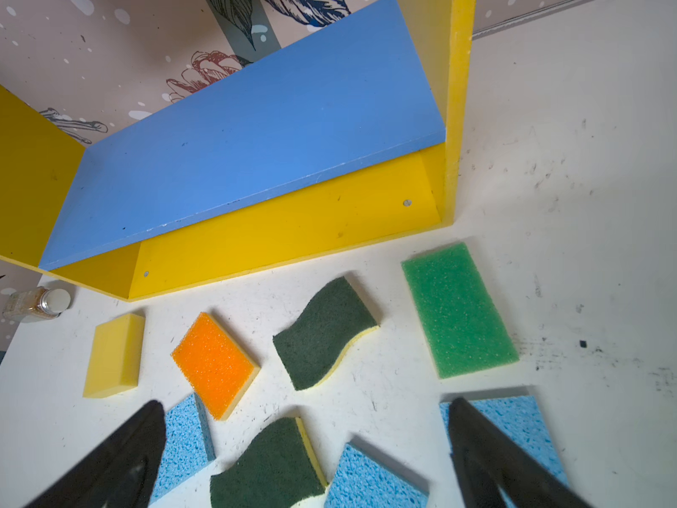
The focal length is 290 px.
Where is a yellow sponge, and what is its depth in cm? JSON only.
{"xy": [114, 365], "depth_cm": 40.4}
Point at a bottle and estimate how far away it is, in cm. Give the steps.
Pixel: (40, 304)
Opposite edges: (4, 308), (70, 299)
Span in pixels = sqrt((70 - 4)^2 + (308 - 299)^2) = 67 px
Actual span: about 12.2 cm
Depth = focal length * actual span / span in pixels = 290 * 12.2 / 67 = 52.8 cm
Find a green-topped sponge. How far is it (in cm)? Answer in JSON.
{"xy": [274, 477], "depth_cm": 27.4}
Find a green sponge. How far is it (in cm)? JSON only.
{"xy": [463, 327], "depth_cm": 27.0}
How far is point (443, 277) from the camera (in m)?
0.295
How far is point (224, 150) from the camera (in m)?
0.312
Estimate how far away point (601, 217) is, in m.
0.278
